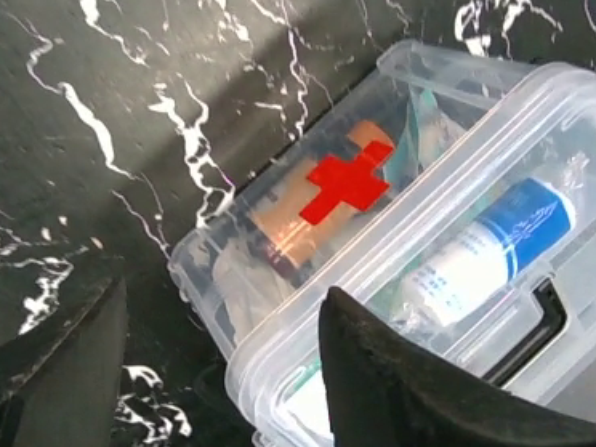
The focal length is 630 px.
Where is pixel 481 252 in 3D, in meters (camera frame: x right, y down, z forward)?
(0.082, 0.013, 0.293)

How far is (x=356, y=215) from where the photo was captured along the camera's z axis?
303 millimetres

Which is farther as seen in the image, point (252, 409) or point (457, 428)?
point (252, 409)

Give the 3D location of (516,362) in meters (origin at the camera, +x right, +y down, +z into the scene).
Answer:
(0.110, 0.071, 0.333)

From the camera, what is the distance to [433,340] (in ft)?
1.000

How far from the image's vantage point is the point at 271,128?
0.366 m

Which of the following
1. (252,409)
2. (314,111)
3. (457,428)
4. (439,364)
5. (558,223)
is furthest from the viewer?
(314,111)

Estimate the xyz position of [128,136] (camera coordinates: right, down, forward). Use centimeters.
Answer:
(-9.0, -4.6, 32.7)

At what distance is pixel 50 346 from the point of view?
97 mm

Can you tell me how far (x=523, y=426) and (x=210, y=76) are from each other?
292 millimetres

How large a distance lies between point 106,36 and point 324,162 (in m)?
0.132

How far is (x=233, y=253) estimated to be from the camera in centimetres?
33.5

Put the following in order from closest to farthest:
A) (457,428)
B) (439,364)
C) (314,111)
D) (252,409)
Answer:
1. (457,428)
2. (439,364)
3. (252,409)
4. (314,111)

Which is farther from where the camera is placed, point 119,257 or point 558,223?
point 119,257

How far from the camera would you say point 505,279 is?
301 millimetres

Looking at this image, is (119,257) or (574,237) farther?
(119,257)

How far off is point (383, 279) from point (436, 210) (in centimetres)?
3.6

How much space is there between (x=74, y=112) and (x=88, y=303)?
0.694 ft

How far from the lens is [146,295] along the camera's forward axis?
0.371 m

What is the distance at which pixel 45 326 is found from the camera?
0.109 meters

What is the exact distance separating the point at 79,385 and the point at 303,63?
0.933ft

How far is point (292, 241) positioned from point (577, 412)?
47.9 cm

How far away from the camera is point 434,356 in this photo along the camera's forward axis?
3.96 inches
